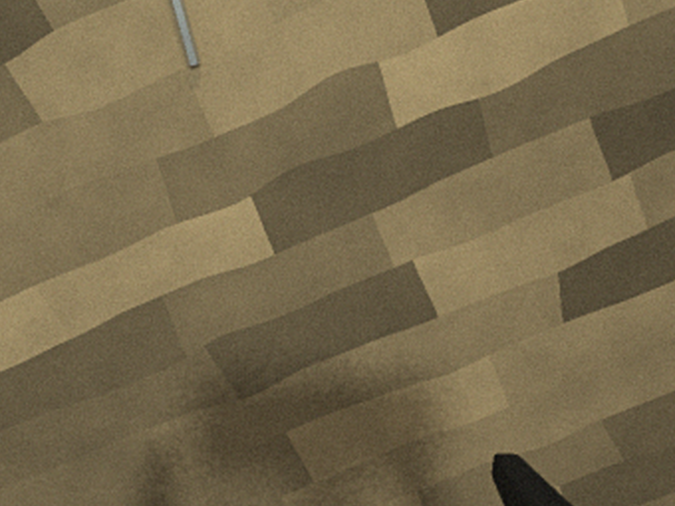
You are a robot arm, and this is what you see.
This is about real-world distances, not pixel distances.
Give an estimate of the distance between the spot at pixel [193, 44] and the spot at pixel [78, 110]. Answer in a sentence.
That's roughly 55 millimetres.
Who is nearer to the camera, the spot at pixel [32, 493] or the spot at pixel [78, 110]? Answer in a sentence.
The spot at pixel [78, 110] is closest.
So how far away from us is the spot at pixel [511, 322] in this picture? Answer in a sentence.
I'd say 416 millimetres.
What's the depth of the spot at pixel [193, 44] in this frame? Answer in a sentence.
That's 337 millimetres.
